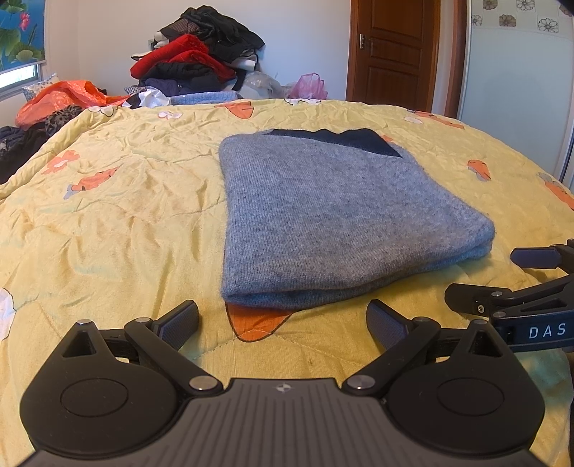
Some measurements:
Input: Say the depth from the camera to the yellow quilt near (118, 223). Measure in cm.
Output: 21 centimeters
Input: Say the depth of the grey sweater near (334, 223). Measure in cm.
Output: 18 centimeters
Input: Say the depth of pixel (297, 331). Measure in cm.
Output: 14 centimeters
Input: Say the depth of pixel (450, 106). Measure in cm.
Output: 113 centimeters
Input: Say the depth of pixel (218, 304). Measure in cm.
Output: 15 centimeters
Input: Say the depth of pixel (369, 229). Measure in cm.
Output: 18 centimeters
